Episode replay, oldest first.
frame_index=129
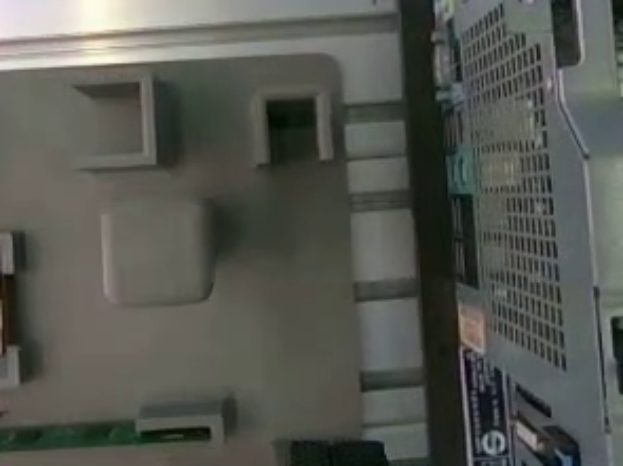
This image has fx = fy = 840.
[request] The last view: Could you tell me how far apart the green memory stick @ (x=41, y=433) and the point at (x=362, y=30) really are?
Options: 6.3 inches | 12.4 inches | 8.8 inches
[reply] 8.8 inches
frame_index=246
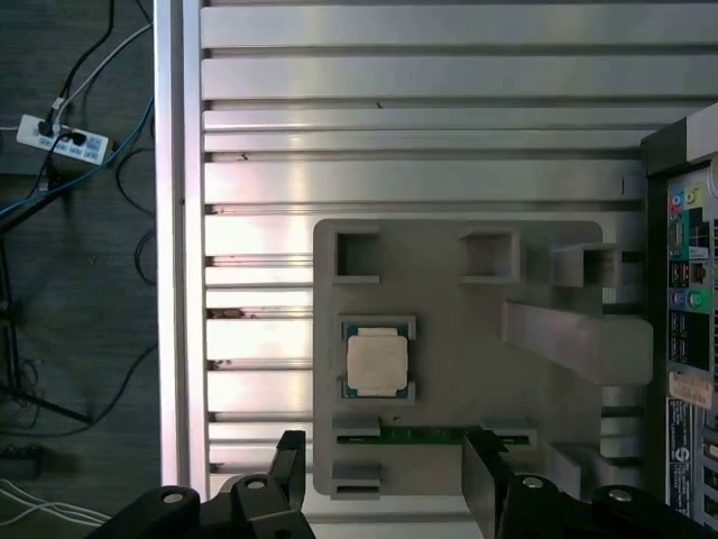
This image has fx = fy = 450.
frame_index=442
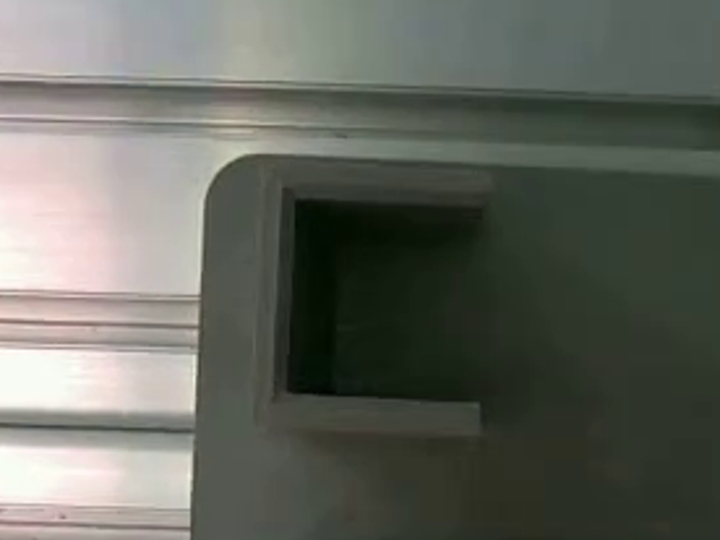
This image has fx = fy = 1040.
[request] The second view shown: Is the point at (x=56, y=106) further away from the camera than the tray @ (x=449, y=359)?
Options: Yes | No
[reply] Yes
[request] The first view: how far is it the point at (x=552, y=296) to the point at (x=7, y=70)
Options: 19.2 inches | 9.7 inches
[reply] 9.7 inches
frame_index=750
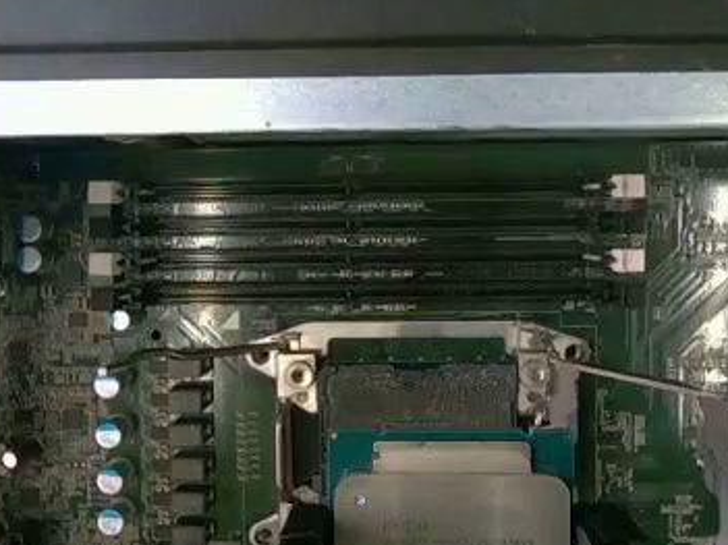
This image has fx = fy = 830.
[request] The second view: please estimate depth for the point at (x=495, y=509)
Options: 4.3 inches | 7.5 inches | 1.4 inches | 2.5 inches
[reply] 4.3 inches
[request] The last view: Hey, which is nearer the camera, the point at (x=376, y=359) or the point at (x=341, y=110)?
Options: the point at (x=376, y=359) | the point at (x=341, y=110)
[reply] the point at (x=341, y=110)
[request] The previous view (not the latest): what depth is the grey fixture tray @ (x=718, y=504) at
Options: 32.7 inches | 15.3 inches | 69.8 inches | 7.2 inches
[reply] 7.2 inches
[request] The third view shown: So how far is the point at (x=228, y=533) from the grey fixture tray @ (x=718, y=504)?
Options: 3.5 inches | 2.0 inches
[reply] 3.5 inches
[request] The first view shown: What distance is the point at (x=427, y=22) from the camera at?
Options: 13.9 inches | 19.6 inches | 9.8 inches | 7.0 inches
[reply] 13.9 inches
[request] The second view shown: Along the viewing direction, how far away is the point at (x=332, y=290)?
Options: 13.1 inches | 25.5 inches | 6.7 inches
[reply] 13.1 inches
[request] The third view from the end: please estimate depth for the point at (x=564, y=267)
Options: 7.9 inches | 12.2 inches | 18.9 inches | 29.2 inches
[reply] 12.2 inches
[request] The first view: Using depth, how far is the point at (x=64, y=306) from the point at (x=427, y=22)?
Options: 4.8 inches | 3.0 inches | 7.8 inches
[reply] 7.8 inches
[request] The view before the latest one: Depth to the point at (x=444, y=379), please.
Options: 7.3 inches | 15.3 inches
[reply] 7.3 inches
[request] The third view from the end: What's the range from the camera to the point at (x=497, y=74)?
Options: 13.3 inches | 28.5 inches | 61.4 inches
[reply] 13.3 inches
